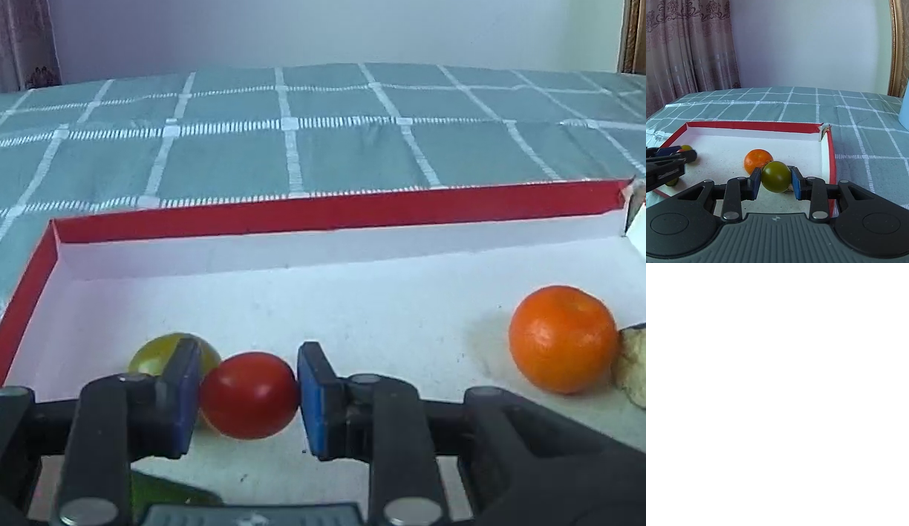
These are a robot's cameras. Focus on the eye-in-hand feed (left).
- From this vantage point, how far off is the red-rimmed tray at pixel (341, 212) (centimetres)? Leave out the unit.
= 26.1
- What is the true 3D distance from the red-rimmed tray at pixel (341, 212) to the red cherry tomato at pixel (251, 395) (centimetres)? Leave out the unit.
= 14.1
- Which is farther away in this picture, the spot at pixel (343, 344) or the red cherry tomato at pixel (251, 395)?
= spot at pixel (343, 344)
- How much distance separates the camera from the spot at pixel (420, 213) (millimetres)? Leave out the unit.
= 268
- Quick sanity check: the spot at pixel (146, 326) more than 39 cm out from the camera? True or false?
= False
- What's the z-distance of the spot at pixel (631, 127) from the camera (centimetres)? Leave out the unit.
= 45.1
